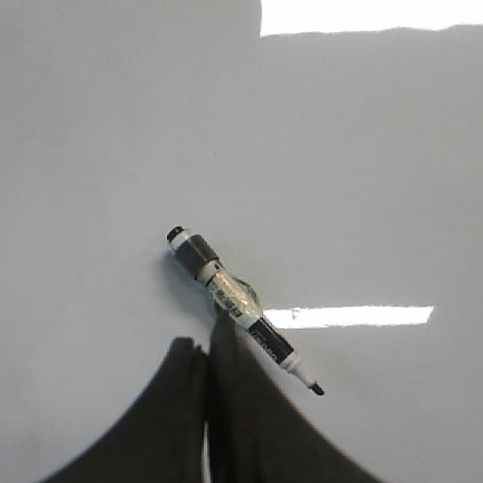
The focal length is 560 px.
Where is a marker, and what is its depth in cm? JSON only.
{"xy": [196, 256], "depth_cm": 35.5}
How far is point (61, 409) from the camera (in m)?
0.359
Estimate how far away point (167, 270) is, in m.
0.377
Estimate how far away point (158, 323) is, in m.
0.370
